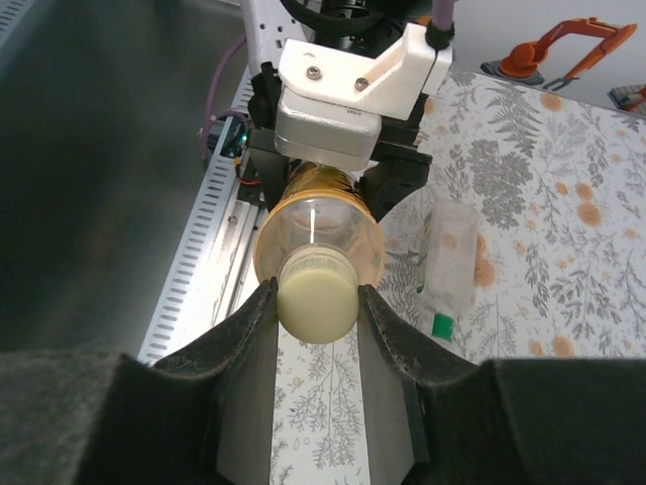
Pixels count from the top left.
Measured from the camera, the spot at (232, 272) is 48.9 centimeters away.
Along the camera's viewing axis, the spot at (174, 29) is 62.7 centimeters out.
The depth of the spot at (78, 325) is 43.9 centimeters.
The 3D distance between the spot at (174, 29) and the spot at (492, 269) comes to 60.6 centimeters.
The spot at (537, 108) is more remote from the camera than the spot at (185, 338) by 22.2 centimeters.
